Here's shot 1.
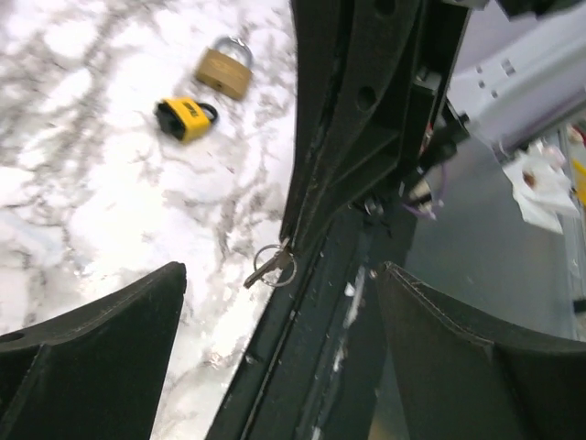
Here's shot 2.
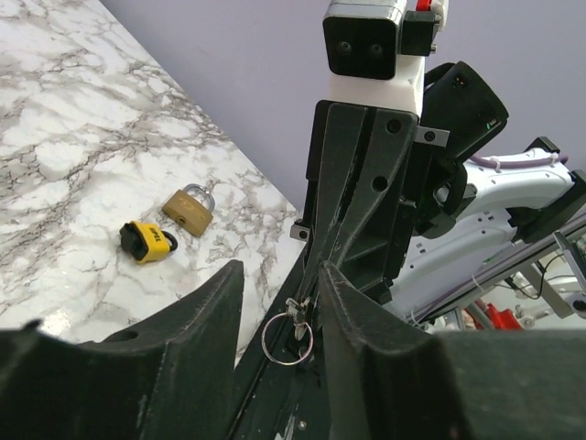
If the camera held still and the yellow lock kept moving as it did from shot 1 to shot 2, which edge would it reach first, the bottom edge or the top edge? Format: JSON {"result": "the bottom edge"}
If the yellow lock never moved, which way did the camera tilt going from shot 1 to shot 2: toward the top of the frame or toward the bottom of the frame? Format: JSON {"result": "toward the top of the frame"}
